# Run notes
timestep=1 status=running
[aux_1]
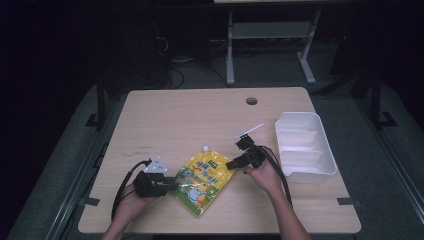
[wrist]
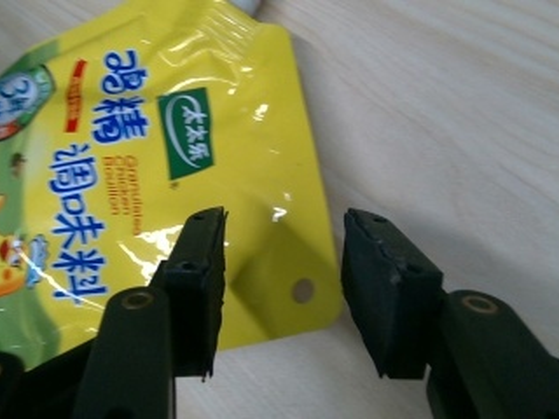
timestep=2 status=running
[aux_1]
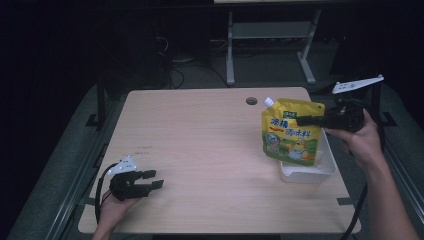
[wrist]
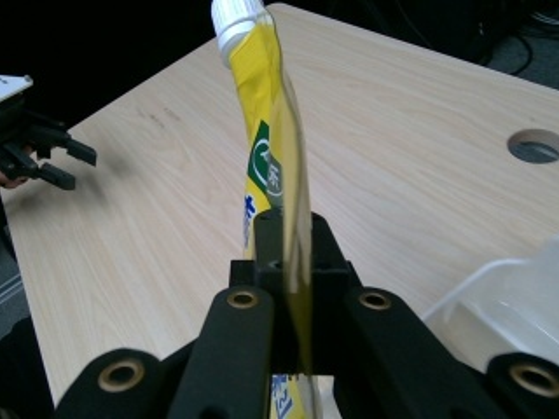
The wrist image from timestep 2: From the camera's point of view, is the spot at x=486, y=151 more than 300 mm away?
Yes
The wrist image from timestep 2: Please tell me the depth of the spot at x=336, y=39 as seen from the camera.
598 mm
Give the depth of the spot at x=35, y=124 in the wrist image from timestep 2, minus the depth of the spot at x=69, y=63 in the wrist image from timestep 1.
296 mm
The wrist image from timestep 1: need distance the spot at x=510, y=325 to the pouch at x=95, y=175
132 mm
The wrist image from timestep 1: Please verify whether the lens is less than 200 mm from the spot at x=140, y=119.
Yes
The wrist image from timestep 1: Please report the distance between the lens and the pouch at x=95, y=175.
136 mm
